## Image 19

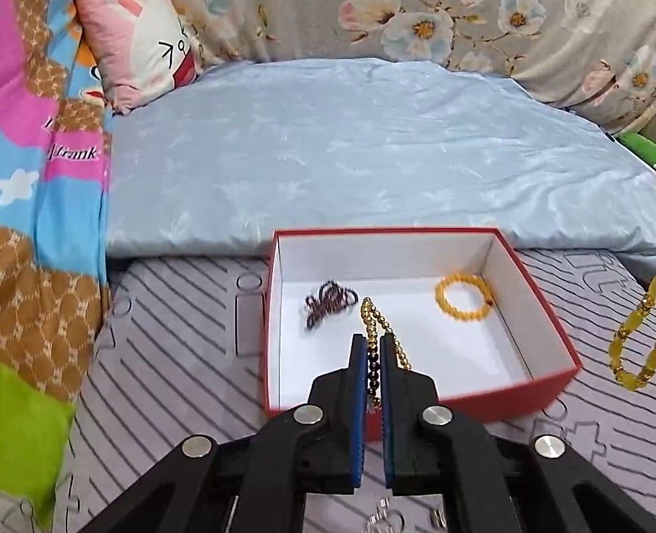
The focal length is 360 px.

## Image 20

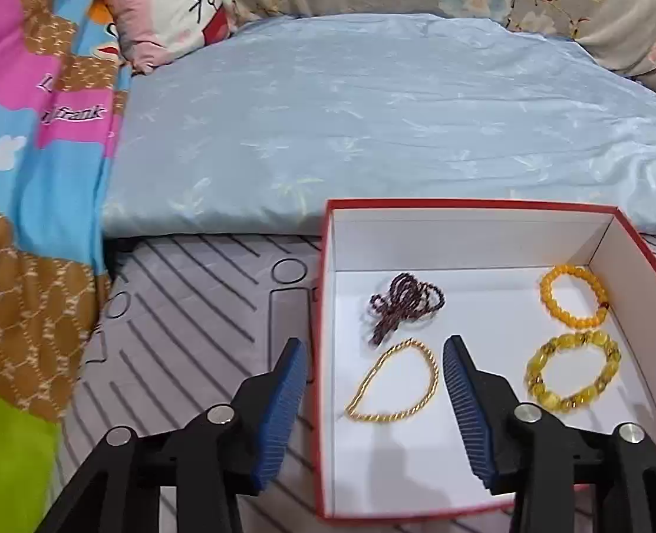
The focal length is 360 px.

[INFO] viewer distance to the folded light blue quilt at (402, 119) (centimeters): 37
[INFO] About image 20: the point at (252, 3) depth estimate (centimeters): 78
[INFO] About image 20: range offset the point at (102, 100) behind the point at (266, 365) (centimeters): 14
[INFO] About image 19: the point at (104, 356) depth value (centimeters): 29
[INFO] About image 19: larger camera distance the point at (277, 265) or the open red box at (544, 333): point at (277, 265)
